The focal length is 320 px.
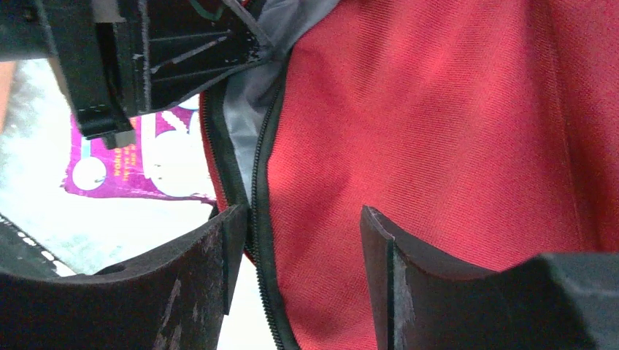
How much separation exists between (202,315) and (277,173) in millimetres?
77

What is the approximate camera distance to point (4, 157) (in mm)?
269

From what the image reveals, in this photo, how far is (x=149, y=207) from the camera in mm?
254

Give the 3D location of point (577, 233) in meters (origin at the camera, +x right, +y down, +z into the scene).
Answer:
(0.143, 0.033, 0.170)

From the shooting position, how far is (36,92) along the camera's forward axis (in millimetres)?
252

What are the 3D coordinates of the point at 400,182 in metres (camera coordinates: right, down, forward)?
(0.045, 0.005, 0.166)

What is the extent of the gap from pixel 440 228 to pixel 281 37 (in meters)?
0.132

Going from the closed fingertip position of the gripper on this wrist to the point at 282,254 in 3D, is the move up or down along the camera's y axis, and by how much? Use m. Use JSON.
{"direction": "down", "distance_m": 0.021}

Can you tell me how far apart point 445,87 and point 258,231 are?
120 mm

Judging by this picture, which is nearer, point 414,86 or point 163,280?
point 163,280

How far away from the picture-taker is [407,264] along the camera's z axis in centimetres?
7.6

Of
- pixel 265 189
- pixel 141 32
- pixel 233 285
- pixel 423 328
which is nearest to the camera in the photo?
pixel 423 328

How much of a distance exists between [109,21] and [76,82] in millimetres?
21

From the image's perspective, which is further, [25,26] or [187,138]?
[187,138]

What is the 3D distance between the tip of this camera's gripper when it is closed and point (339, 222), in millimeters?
23

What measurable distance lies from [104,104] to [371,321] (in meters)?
0.143

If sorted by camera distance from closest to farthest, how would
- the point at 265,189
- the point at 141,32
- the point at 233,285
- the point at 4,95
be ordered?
1. the point at 141,32
2. the point at 233,285
3. the point at 265,189
4. the point at 4,95

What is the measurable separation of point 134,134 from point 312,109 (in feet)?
0.276

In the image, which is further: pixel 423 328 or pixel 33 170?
pixel 33 170

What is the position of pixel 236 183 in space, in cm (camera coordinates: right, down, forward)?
(-4.0, 0.5, 16.0)

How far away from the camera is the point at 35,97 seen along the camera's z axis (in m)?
0.254

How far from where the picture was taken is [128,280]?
6.1 cm

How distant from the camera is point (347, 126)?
169 mm

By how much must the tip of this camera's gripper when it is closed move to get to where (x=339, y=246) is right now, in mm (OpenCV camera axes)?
(18, 18, 9)

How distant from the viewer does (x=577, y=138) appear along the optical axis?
16.2 cm

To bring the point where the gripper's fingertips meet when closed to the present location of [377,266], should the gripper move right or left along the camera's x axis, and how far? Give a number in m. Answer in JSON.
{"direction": "right", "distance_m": 0.026}

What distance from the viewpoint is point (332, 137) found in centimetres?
16.6
